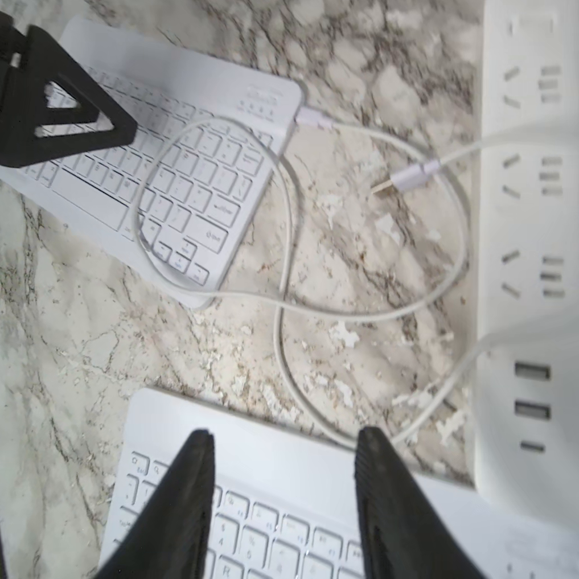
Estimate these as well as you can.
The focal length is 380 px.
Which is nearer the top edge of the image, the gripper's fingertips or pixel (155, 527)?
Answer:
The gripper's fingertips
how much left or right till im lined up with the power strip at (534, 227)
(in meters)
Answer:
Right 0.111 m
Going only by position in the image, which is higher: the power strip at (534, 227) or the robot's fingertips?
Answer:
The power strip at (534, 227)
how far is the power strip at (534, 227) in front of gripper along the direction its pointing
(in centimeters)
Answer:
8.8 cm
